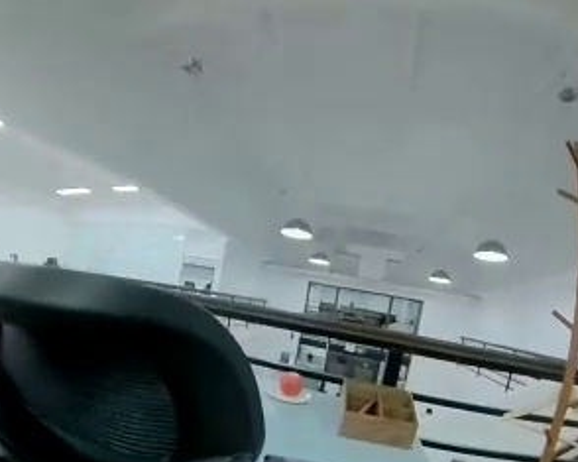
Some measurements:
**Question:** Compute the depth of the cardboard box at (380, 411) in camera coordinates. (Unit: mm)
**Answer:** 672

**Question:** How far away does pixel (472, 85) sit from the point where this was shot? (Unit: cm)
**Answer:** 317.0

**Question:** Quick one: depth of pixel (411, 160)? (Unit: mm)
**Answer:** 4835

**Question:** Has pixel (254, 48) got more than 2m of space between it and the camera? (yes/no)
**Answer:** yes

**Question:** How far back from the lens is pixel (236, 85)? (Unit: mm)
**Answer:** 3940

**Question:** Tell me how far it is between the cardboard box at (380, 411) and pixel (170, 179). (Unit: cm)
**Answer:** 421.1

